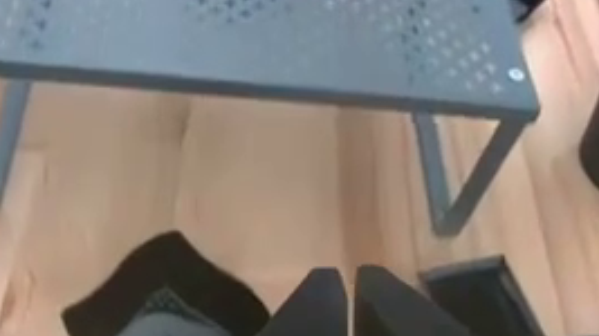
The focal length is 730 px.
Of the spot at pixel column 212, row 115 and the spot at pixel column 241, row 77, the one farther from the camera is the spot at pixel column 212, row 115.
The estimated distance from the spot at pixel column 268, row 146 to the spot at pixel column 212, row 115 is 48 mm.
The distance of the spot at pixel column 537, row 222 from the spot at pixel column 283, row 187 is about 180 mm.
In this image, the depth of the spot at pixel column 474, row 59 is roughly 399 mm.
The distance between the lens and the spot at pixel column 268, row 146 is 517 mm.
